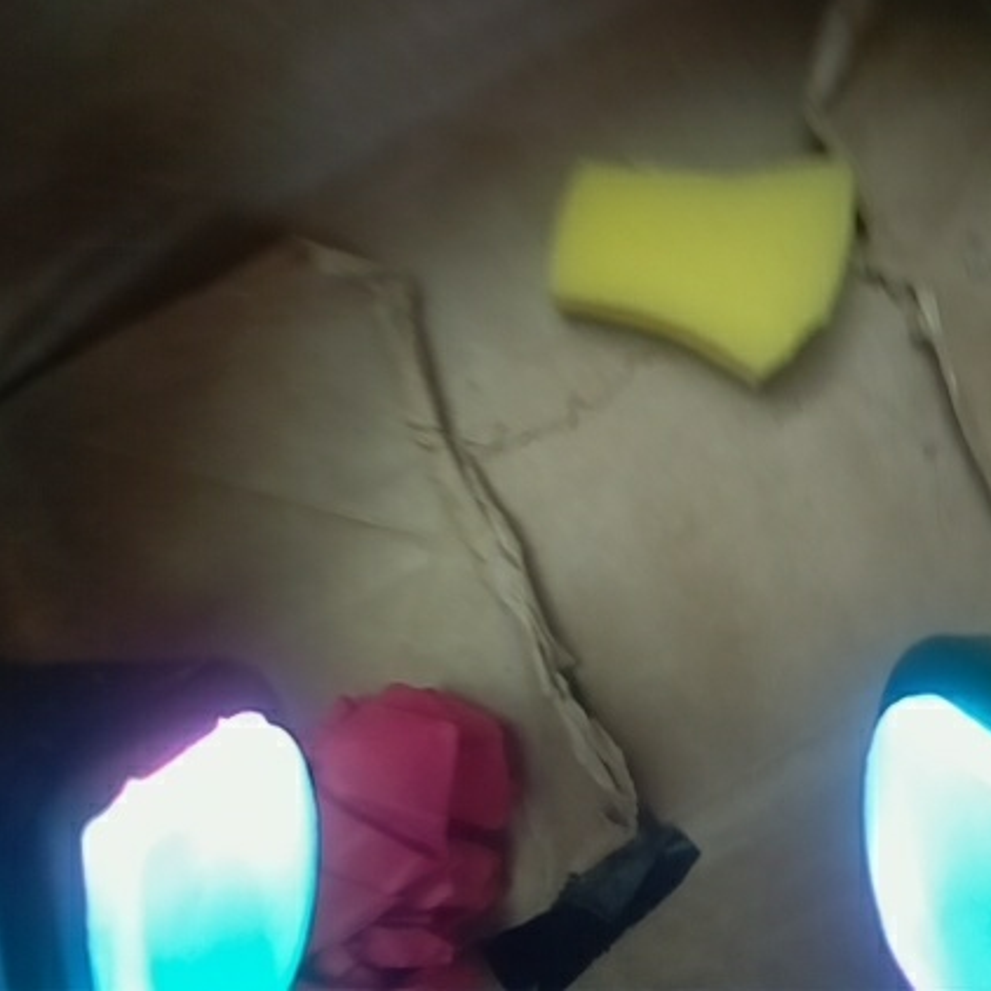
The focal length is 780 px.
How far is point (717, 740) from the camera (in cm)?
18.6
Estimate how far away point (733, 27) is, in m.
0.21
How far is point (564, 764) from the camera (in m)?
0.18
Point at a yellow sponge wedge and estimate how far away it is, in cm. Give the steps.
Location: (712, 264)
Edge pixels: (705, 172), (712, 365)
Size in the image = √((712 - 705)² + (365 - 172)²) = 193 px
Actual size ≈ 4.4 cm
Depth = focal length × actual size / size in the image = 780 × 4.4 / 193 = 17.8 cm
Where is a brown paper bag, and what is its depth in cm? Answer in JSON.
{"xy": [198, 475], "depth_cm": 18.8}
